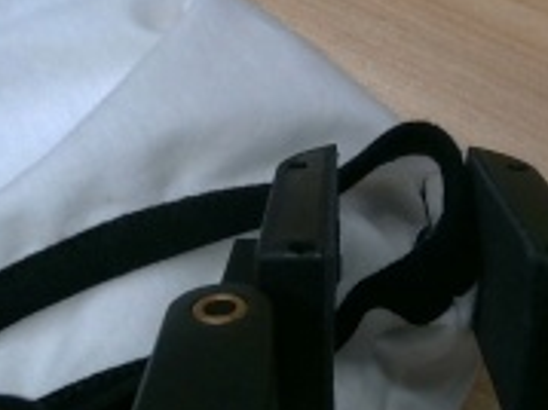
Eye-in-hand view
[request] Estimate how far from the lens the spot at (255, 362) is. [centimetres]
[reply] roughly 6.2 cm
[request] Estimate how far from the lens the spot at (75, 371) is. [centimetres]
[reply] roughly 9.5 cm
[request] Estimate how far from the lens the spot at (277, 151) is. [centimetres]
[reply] roughly 10.1 cm
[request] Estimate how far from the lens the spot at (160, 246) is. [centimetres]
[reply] roughly 9.7 cm
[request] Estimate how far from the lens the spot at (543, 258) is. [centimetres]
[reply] roughly 6.8 cm
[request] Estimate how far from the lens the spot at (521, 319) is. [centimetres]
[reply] roughly 7.2 cm
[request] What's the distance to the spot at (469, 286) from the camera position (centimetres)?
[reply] roughly 8.7 cm
